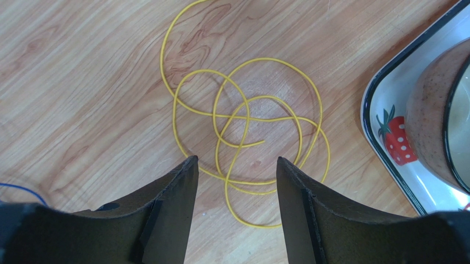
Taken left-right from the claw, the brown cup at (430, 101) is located 13.6 centimetres right.
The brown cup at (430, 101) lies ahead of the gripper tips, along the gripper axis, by 4.4 centimetres.
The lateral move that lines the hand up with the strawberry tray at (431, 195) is 19.7 centimetres right.
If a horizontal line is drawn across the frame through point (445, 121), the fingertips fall below it.
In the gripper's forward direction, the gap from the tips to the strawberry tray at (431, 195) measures 2.6 centimetres.
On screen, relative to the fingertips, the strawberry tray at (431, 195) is lower.
